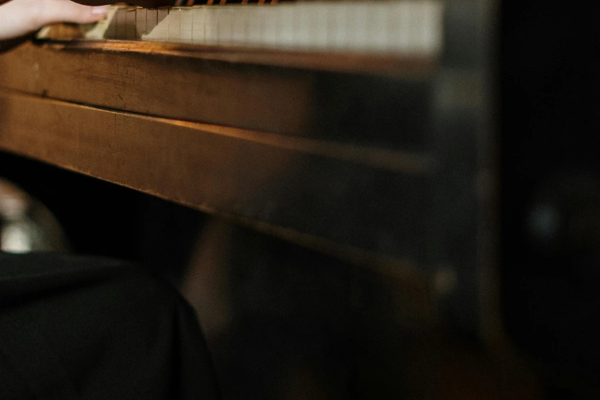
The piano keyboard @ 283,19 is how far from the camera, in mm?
878
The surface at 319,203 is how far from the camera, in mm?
817
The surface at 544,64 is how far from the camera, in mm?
741
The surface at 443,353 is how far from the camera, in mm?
1291
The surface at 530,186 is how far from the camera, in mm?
738
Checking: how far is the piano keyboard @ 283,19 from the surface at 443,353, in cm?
53.3
